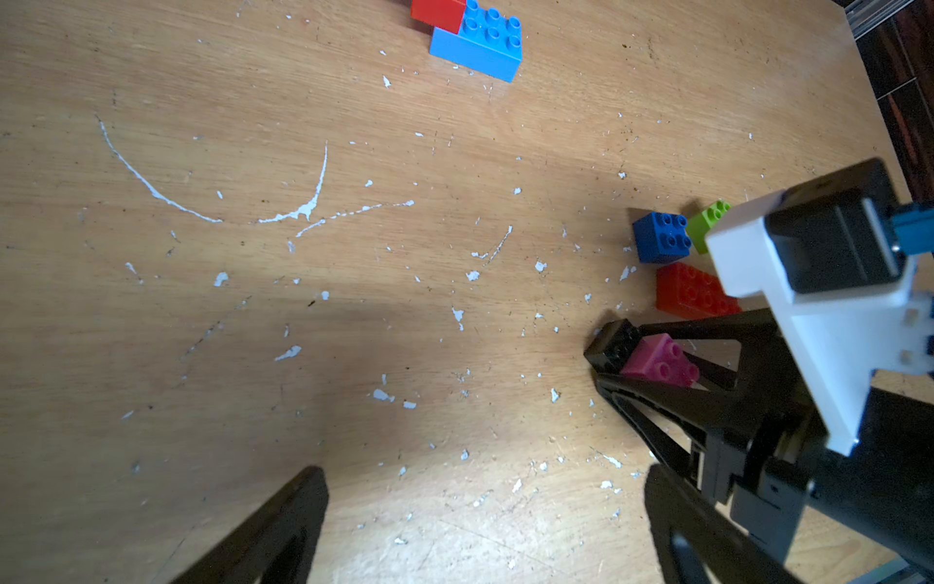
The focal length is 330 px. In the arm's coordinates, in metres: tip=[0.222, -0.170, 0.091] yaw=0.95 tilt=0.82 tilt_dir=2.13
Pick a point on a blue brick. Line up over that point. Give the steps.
Blue brick: pixel (663, 242)
Going straight down, the gripper lands at: (415, 440)
Offset right in the image ≈ 0.173 m
Offset up in the image ≈ 0.123 m
Image right, in the arm's axes = (cos(yaw), sin(yaw)) = (cos(0.95), sin(0.95)) = (0.582, 0.813)
Image up, in the arm's axes = (-sin(yaw), cos(yaw)) = (-0.813, 0.582)
Move = offset right × image right + offset up × image up = 0.173 × (0.582, 0.813) + 0.123 × (-0.813, 0.582) = (0.001, 0.212) m
Target = tip + move = (0.222, -0.170) + (0.001, 0.212) = (0.223, 0.042) m
Distance to move = √(0.001² + 0.212²) = 0.212 m
Lined up before moving (within 0.02 m)? 0.212 ≥ 0.02, so no
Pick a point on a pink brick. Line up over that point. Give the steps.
Pink brick: pixel (656, 361)
Going straight down, the gripper lands at: (415, 440)
Offset right in the image ≈ 0.136 m
Offset up in the image ≈ 0.039 m
Image right, in the arm's axes = (cos(yaw), sin(yaw)) = (cos(0.95), sin(0.95)) = (0.582, 0.813)
Image up, in the arm's axes = (-sin(yaw), cos(yaw)) = (-0.813, 0.582)
Move = offset right × image right + offset up × image up = 0.136 × (0.582, 0.813) + 0.039 × (-0.813, 0.582) = (0.047, 0.133) m
Target = tip + move = (0.222, -0.170) + (0.047, 0.133) = (0.269, -0.037) m
Distance to move = √(0.047² + 0.133²) = 0.141 m
Lined up before moving (within 0.02 m)? 0.141 ≥ 0.02, so no
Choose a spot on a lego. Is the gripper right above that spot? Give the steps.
Lego: pixel (689, 290)
Going straight down, the gripper lands at: (415, 440)
Offset right in the image ≈ 0.192 m
Offset up in the image ≈ 0.089 m
Image right, in the arm's axes = (cos(yaw), sin(yaw)) = (cos(0.95), sin(0.95)) = (0.582, 0.813)
Image up, in the arm's axes = (-sin(yaw), cos(yaw)) = (-0.813, 0.582)
Move = offset right × image right + offset up × image up = 0.192 × (0.582, 0.813) + 0.089 × (-0.813, 0.582) = (0.039, 0.208) m
Target = tip + move = (0.222, -0.170) + (0.039, 0.208) = (0.261, 0.038) m
Distance to move = √(0.039² + 0.208²) = 0.212 m
Lined up (within 0.02 m)? 0.212 ≥ 0.02, so no
